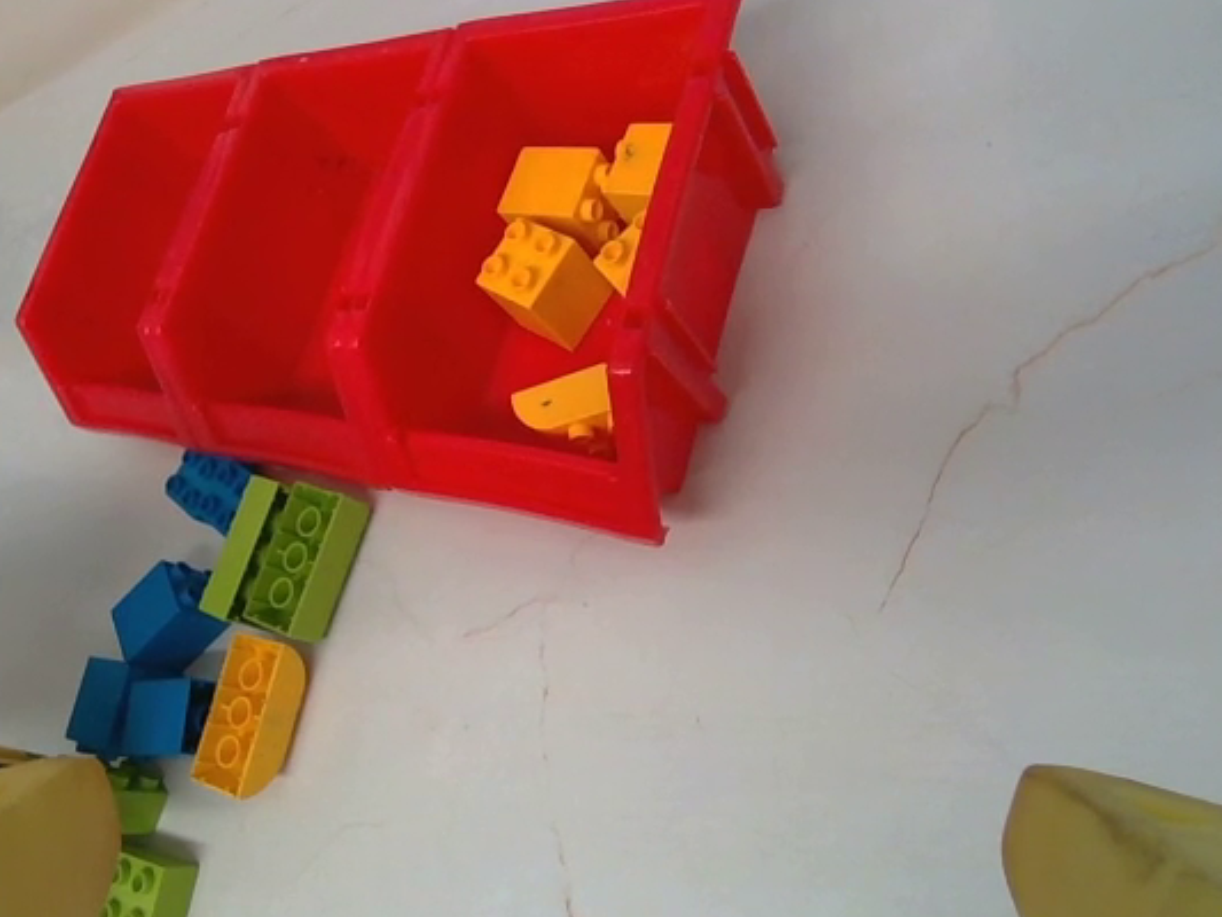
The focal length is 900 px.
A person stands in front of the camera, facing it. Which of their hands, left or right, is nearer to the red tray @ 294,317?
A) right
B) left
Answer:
A
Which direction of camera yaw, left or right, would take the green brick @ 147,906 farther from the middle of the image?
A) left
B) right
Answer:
B
